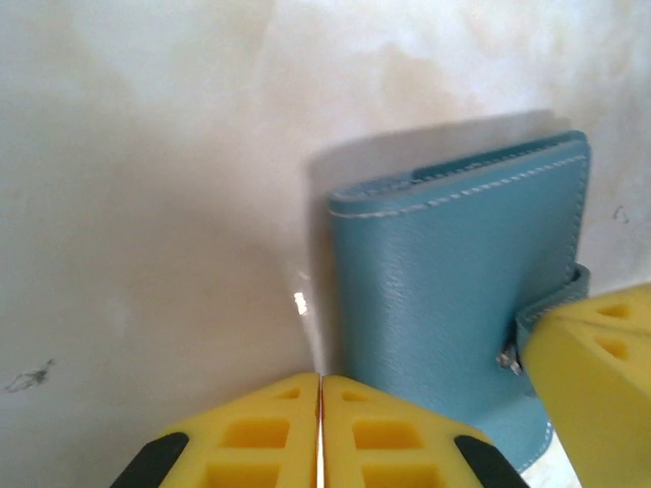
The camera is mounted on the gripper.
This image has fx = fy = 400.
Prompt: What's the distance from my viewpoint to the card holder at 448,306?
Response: 0.090 metres

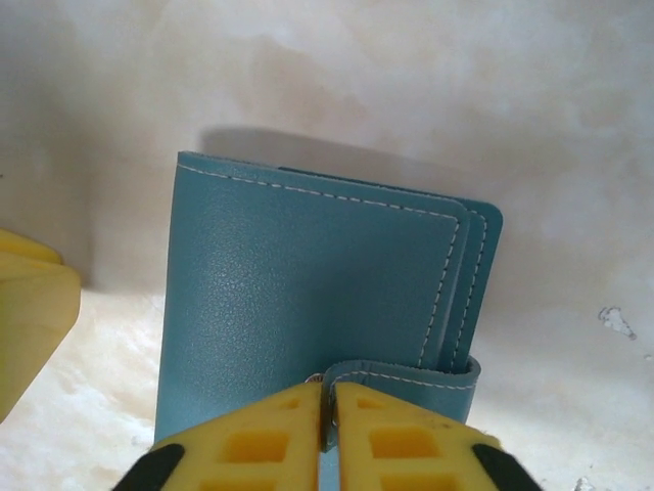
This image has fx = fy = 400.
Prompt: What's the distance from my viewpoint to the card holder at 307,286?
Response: 0.096 metres

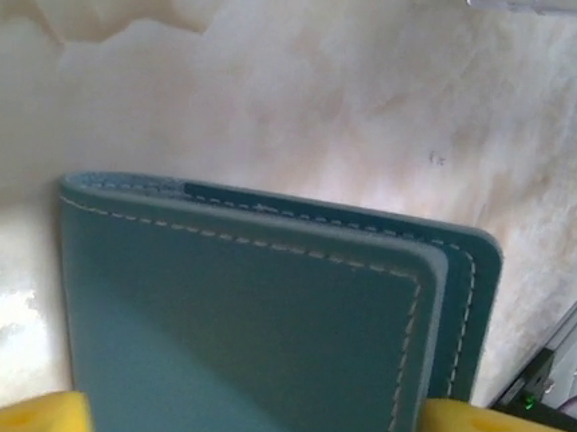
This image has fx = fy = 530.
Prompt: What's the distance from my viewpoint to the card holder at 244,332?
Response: 0.090 metres

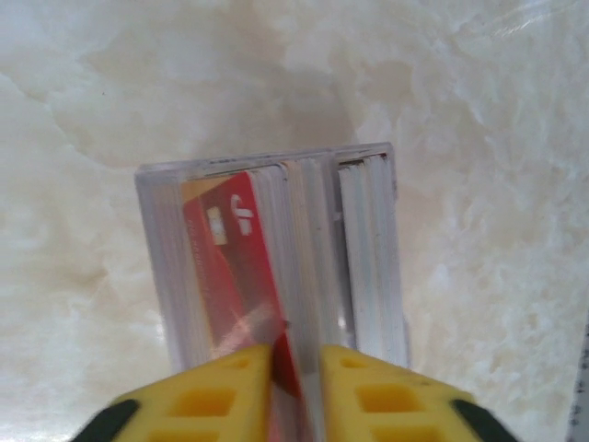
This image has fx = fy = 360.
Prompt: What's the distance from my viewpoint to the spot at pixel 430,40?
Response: 0.212 metres

